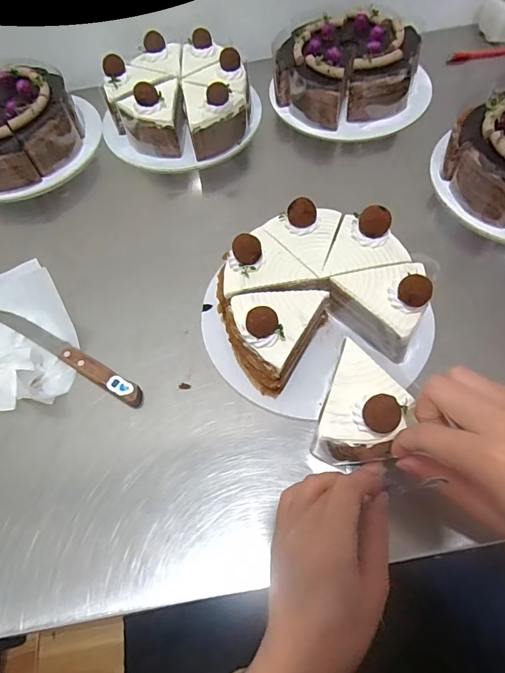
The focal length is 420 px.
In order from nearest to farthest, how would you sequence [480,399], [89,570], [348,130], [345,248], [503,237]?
[480,399] → [89,570] → [345,248] → [503,237] → [348,130]

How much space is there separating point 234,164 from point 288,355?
331 mm

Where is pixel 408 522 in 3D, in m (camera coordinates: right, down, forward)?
(0.118, 0.141, 0.315)

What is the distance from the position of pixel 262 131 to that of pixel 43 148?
27.4 centimetres

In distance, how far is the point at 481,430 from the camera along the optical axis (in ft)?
0.739

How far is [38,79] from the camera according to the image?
19.76 inches

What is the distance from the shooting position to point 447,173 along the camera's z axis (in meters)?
0.453

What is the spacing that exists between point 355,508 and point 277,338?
0.133 metres

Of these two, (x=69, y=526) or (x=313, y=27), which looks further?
(x=313, y=27)

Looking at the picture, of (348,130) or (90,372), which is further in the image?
(348,130)

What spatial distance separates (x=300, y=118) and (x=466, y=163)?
21.3 centimetres

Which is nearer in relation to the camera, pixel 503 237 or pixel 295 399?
pixel 295 399

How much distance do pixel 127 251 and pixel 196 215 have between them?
0.330 feet

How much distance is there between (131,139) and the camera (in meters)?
0.524

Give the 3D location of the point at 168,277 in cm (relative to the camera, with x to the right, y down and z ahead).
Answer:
(-9.5, -6.7, 47.4)

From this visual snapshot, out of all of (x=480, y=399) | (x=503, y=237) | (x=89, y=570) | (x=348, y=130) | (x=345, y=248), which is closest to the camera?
(x=480, y=399)

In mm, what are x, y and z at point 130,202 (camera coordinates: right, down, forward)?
(-154, -169, 526)

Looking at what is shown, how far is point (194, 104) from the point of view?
480 mm

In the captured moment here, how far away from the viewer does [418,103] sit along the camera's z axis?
20.80 inches

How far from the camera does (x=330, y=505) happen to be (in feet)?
0.871

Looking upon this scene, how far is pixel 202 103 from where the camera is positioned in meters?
0.475

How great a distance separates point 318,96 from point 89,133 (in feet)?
0.969

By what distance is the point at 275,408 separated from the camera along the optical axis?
1.161 feet
